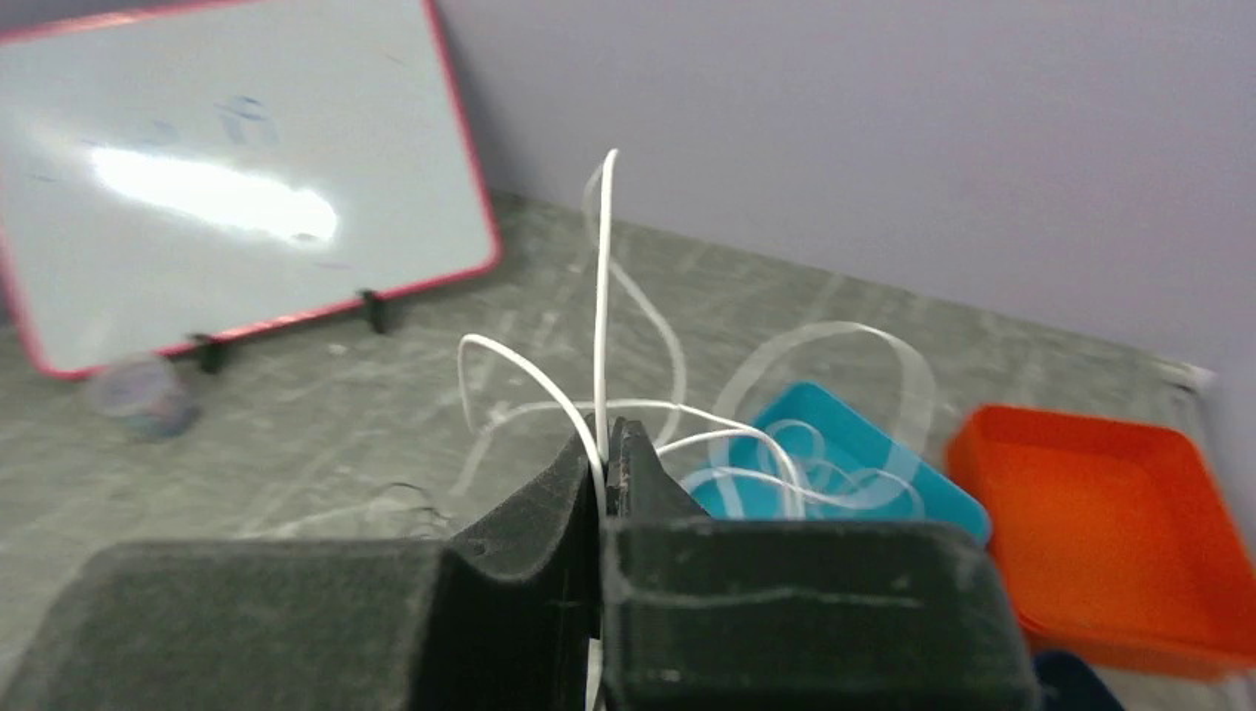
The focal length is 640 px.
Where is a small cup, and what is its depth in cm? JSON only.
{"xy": [137, 393], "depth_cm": 52.3}
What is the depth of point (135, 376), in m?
0.530
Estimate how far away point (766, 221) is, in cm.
69.1
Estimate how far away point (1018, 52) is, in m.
0.497
